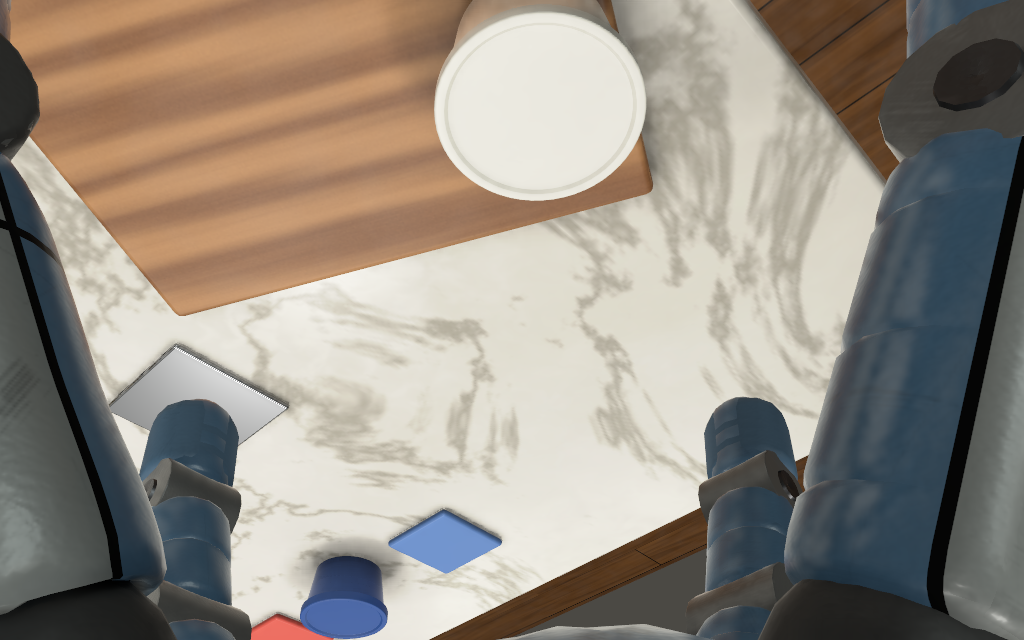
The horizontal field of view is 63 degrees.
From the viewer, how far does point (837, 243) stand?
0.62 m

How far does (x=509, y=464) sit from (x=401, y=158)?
1.179ft

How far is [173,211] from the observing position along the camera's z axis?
21.88 inches

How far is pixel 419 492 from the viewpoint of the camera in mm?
821

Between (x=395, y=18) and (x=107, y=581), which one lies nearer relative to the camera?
(x=107, y=581)

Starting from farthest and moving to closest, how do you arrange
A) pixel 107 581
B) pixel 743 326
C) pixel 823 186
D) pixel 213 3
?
pixel 743 326 > pixel 823 186 > pixel 213 3 > pixel 107 581

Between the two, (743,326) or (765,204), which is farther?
(743,326)

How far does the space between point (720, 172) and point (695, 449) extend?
31.1 cm

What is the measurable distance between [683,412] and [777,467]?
0.62 m

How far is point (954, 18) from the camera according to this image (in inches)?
2.57

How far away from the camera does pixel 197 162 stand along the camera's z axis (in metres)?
0.53

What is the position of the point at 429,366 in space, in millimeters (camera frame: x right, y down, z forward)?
(-68, 38, 695)

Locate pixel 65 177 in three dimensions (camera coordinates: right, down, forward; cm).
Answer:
(-28.3, -9.0, 53.5)

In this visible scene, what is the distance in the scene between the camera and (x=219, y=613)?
119mm

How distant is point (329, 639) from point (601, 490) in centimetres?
42.0

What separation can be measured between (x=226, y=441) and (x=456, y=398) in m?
0.57

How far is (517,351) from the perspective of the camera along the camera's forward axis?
0.69 meters

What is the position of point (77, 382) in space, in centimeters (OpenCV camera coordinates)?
(-2.7, 0.4, 5.2)

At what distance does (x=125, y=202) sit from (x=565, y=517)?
0.52m

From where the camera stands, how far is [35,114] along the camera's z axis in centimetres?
6.1

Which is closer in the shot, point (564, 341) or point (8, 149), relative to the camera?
point (8, 149)

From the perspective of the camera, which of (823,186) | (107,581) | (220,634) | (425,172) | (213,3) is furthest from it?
(823,186)

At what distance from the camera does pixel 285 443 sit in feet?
2.49
